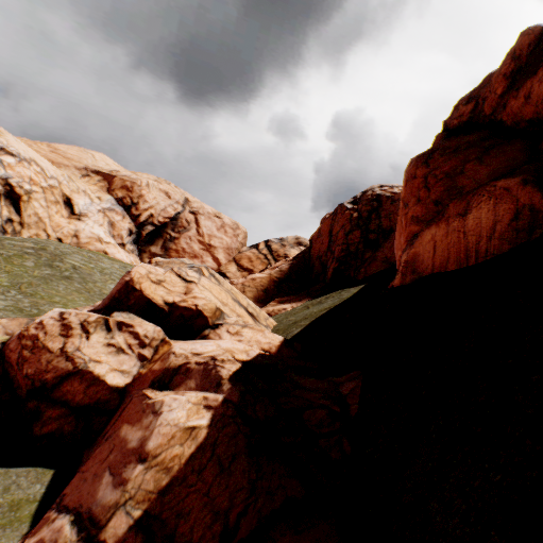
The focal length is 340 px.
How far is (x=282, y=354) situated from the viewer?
15.8 m

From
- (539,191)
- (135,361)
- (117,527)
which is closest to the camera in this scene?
(117,527)

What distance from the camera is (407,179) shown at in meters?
15.6

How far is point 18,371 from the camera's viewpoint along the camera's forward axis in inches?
515

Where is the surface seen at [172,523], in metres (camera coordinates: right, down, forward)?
(-1.96, 4.98, 6.98)

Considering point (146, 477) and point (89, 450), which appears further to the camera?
point (89, 450)

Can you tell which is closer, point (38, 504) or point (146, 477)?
point (146, 477)

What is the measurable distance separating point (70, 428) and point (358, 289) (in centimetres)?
1729

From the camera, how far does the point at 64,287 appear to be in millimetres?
27528

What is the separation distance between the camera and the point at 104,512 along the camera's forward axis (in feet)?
23.8

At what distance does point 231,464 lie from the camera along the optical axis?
774 cm

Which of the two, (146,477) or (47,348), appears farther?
(47,348)

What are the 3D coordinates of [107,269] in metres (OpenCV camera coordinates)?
(-17.05, -0.29, 35.75)

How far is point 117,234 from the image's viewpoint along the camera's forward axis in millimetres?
52235

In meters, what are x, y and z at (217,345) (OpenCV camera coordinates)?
(-2.09, 2.85, 13.29)

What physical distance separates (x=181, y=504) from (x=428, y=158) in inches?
588

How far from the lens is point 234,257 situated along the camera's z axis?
6695cm

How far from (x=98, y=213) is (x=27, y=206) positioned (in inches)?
484

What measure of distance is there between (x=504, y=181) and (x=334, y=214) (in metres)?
28.0

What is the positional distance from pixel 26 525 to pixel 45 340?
20.9 ft

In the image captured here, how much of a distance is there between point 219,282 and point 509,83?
17.3 m

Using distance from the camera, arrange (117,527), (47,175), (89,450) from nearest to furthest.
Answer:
(117,527) < (89,450) < (47,175)

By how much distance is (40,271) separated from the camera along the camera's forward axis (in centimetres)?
2903
